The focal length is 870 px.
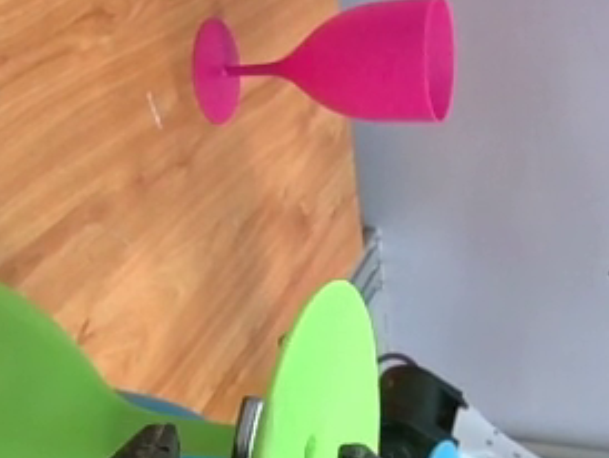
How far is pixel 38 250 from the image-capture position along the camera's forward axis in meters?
0.466

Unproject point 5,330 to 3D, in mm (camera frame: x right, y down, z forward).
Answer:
(-72, 24, 204)

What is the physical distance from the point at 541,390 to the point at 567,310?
0.122m

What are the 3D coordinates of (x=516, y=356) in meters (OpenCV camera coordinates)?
(0.263, 0.160, 1.083)

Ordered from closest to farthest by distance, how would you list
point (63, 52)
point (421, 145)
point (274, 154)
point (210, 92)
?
point (63, 52), point (210, 92), point (274, 154), point (421, 145)

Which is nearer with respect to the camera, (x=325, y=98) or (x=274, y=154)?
(x=325, y=98)

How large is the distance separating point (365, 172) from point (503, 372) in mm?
311

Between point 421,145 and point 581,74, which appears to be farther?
point 421,145

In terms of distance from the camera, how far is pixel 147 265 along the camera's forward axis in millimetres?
570

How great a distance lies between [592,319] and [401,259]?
234mm

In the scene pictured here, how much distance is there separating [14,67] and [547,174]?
0.666 meters

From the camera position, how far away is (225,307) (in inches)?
26.87

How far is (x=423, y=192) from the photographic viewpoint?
1027 mm

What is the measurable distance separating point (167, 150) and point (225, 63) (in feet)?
0.347

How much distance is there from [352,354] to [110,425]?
59 millimetres

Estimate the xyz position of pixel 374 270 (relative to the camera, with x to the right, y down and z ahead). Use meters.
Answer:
(0.083, 0.051, 1.053)

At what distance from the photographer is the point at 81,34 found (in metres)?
0.499

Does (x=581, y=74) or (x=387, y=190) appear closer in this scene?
(x=581, y=74)

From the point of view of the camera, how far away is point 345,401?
0.193 m

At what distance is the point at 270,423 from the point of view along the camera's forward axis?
0.498ft

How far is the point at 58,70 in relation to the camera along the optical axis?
1.578 ft

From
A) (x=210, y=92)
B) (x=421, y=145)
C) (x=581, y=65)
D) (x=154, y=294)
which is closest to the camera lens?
(x=154, y=294)

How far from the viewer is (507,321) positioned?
106.9 cm
